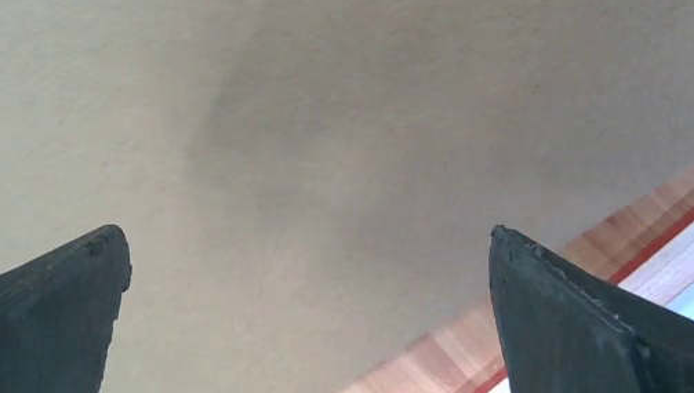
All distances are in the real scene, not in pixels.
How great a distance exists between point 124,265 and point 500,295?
0.303ft

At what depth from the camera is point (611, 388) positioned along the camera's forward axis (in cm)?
8.4

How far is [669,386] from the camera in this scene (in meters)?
0.070

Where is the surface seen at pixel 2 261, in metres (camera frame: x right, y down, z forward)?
(-0.124, 0.023, 0.208)

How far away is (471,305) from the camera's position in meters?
0.261

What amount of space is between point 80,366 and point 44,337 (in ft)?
0.059

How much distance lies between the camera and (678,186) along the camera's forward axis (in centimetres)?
22.9

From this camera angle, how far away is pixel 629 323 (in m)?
0.085

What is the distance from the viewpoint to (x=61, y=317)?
0.366 feet

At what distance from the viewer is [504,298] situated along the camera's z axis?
0.134 m

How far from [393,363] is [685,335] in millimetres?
210

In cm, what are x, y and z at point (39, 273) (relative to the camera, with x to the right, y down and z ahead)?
(-5.6, 1.4, 10.7)

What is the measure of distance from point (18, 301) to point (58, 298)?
0.014m

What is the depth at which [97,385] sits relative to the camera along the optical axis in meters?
0.130

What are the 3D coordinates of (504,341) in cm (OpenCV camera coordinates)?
(3.5, 3.2, 13.6)

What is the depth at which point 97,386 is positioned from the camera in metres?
0.130

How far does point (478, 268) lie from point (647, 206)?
70mm
